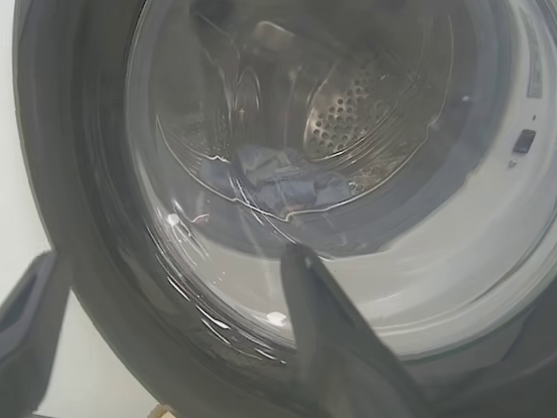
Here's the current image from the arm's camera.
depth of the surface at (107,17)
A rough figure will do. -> About 35 centimeters.
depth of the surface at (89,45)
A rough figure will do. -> About 35 centimeters.
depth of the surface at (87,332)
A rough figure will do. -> About 50 centimeters.
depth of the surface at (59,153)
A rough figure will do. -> About 38 centimeters.
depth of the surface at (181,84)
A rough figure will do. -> About 41 centimeters.
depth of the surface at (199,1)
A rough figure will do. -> About 38 centimeters.
